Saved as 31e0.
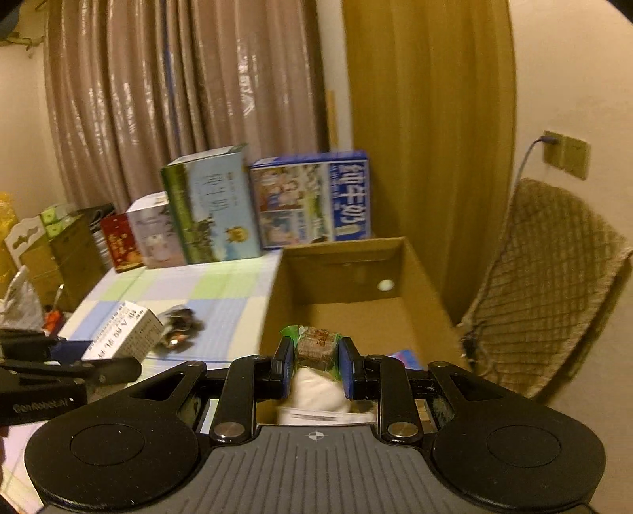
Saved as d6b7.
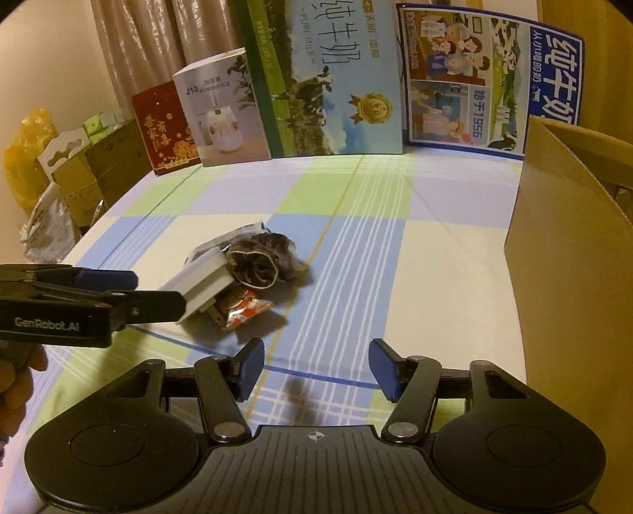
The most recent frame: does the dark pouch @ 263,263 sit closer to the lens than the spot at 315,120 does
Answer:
yes
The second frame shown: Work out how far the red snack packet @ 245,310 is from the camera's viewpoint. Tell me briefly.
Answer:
Around 20.7 cm.
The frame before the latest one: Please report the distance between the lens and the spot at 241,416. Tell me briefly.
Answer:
It's roughly 6.2 cm from the lens.
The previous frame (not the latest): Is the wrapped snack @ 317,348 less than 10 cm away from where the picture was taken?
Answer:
no
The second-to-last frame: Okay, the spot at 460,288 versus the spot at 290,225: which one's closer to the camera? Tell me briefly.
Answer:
The spot at 290,225 is closer.
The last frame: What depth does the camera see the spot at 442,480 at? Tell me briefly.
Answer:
The camera is 4.1 cm from the spot at 442,480.
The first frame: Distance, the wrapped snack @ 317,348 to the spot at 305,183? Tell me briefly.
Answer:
58.5 cm
